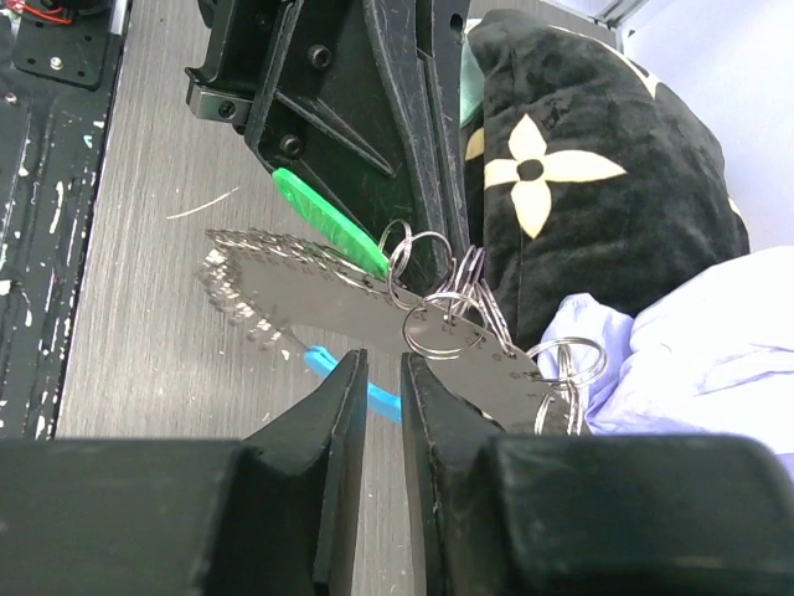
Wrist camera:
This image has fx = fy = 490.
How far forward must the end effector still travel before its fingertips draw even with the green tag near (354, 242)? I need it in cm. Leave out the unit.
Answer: 2.3
